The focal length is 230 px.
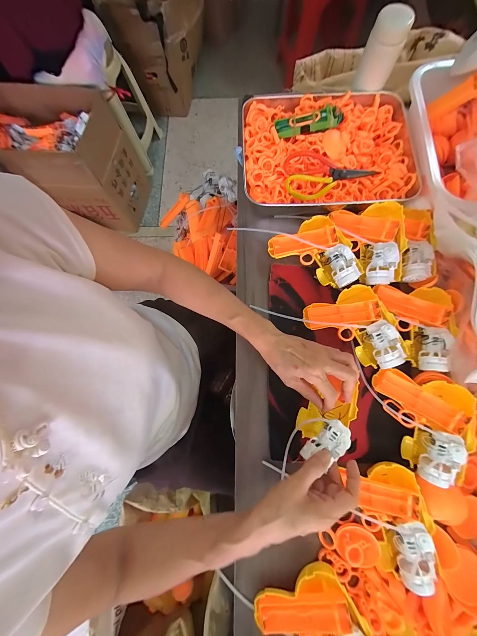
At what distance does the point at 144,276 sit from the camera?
307 millimetres

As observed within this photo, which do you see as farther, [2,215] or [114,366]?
[114,366]

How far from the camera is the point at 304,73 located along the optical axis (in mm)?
565

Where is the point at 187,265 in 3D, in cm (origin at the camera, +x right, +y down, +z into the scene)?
(-7.8, -8.2, 35.0)

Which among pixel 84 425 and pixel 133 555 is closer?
pixel 84 425

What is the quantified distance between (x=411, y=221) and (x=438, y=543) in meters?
0.476

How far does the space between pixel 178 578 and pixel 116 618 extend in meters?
0.486

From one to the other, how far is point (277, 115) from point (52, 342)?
0.547 meters

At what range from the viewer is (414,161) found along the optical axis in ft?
1.359

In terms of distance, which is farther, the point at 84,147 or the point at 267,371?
the point at 84,147

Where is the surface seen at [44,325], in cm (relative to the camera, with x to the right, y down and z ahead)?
(-15.6, 0.6, 18.3)

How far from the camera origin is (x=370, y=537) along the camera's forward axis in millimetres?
307

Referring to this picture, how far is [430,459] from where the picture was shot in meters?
0.306

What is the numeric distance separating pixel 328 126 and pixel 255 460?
59.0 centimetres

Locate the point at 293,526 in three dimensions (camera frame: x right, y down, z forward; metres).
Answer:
(0.060, 0.226, 0.245)

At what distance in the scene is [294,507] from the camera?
0.246 m

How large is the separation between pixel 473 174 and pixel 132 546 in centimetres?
68.7

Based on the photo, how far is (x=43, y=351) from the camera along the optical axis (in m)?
0.178

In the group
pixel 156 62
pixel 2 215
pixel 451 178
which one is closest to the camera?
pixel 2 215

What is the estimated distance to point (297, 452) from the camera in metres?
0.341

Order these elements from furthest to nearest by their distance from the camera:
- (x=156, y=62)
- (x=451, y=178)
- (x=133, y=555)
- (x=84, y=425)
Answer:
1. (x=156, y=62)
2. (x=451, y=178)
3. (x=133, y=555)
4. (x=84, y=425)

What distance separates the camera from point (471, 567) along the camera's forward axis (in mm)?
291

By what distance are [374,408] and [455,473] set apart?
11.3 centimetres
